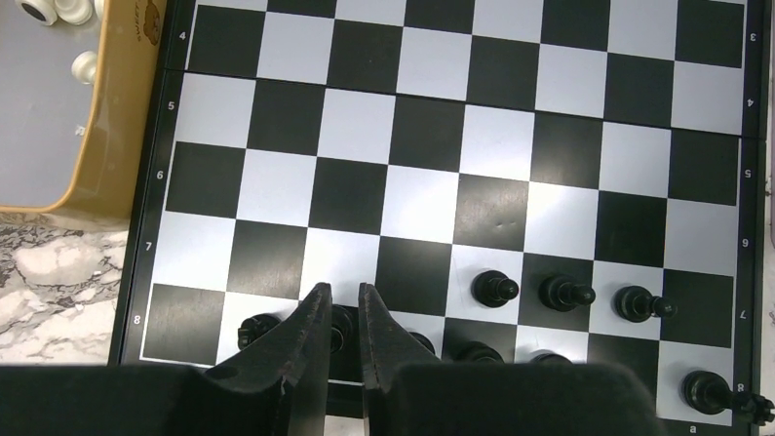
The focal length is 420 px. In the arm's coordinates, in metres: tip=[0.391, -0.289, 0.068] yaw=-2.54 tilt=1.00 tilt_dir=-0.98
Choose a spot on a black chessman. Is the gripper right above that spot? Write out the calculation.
Black chessman: pixel (639, 306)
Spot straight below the gripper: (346, 293)
Gap right in the picture ≈ 0.122 m
Gap up in the picture ≈ -0.006 m
Picture right, in the arm's axes = (cos(yaw), sin(yaw)) = (cos(-2.54), sin(-2.54)) = (-0.824, -0.566)
Picture up, in the arm's axes = (-sin(yaw), cos(yaw)) = (0.566, -0.824)
Move = gap right × picture right + gap up × picture up = 0.122 × (-0.824, -0.566) + (-0.006) × (0.566, -0.824) = (-0.104, -0.064) m
Goal = tip + move = (0.391, -0.289) + (-0.104, -0.064) = (0.287, -0.353) m
Length of the move = √((-0.104)² + (-0.064)²) = 0.122 m
Lined up (within 0.02 m)? 0.122 ≥ 0.02, so no
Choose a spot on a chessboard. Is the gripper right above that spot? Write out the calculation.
Chessboard: pixel (403, 145)
Spot straight below the gripper: (346, 293)
Gap right in the picture ≈ 0.025 m
Gap up in the picture ≈ 0.064 m
Picture right, in the arm's axes = (cos(yaw), sin(yaw)) = (cos(-2.54), sin(-2.54)) = (-0.824, -0.566)
Picture up, in the arm's axes = (-sin(yaw), cos(yaw)) = (0.566, -0.824)
Move = gap right × picture right + gap up × picture up = 0.025 × (-0.824, -0.566) + 0.064 × (0.566, -0.824) = (0.016, -0.067) m
Goal = tip + move = (0.391, -0.289) + (0.016, -0.067) = (0.407, -0.356) m
Length of the move = √(0.016² + (-0.067)²) = 0.069 m
Lined up (within 0.02 m)? 0.069 ≥ 0.02, so no
